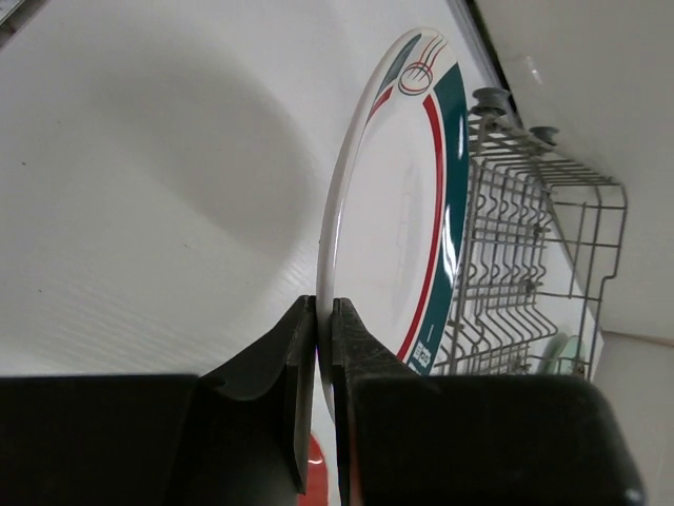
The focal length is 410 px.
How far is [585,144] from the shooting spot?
53.8cm

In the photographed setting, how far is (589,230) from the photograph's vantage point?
67.6cm

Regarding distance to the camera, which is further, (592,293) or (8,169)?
(592,293)

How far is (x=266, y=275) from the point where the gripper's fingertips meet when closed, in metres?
0.16

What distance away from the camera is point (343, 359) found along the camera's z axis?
0.09m

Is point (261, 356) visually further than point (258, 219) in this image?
No

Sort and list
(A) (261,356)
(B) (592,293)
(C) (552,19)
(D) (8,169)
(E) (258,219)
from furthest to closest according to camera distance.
(B) (592,293), (C) (552,19), (E) (258,219), (D) (8,169), (A) (261,356)

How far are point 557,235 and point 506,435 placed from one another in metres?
0.74

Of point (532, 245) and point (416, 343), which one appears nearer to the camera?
point (416, 343)

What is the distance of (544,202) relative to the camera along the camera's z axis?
634 millimetres

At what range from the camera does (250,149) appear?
28.6 cm

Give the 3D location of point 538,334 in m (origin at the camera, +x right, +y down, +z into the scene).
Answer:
(0.328, 0.125, 0.675)

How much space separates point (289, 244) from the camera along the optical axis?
0.32 m

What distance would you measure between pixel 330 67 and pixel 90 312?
9.68 inches

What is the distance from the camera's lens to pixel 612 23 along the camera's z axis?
0.40 meters

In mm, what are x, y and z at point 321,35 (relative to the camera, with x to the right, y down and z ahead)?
(-14, -174, 319)

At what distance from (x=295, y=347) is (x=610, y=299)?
94.7cm

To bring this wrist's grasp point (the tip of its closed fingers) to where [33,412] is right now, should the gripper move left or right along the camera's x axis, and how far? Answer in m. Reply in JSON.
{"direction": "left", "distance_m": 0.019}

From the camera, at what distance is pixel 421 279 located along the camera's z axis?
253 millimetres

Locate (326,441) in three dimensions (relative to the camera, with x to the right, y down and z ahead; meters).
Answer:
(-0.002, 0.023, 0.052)

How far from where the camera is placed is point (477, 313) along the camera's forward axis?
526 millimetres

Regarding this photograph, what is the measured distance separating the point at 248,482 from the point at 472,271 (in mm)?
483

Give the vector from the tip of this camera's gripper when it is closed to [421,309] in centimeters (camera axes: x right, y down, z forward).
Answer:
(5.7, 1.5, 10.8)

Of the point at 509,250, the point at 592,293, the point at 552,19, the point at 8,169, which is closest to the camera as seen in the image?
the point at 8,169

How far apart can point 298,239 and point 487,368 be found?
371 mm

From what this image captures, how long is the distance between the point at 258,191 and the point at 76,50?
0.422ft

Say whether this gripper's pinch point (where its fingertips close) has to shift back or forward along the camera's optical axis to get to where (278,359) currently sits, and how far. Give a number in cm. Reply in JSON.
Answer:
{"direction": "back", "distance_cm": 6.2}
